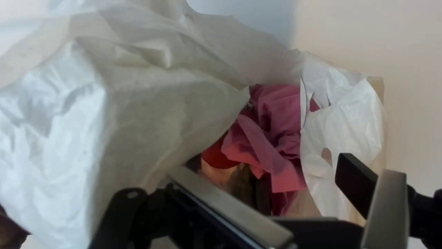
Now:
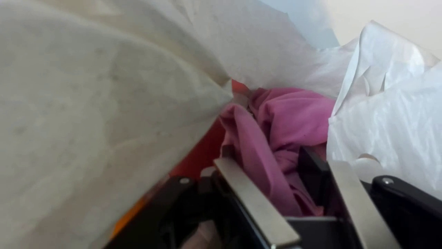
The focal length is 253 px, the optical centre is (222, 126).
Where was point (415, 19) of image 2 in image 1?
[376, 16]
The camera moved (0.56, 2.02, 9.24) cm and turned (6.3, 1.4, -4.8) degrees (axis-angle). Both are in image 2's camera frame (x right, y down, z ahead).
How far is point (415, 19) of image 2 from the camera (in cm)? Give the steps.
Match in image 1: (376, 16)
Lens distortion: small
Without the rotation = (376, 16) rotated by (-6.3, -1.4, 4.8) degrees = (369, 61)
Disparity in x = 369 − 415 = -46 px
Pixels from centre = 369 − 222 = 147 px
Depth = (focal length × move right − pixels from centre × move ahead) / disparity = (253 × 0.56 − 147 × 9.24) / (-46) = (141.68 − 1358.28) / (-46) = -1216.6 / (-46) = 26.4 cm
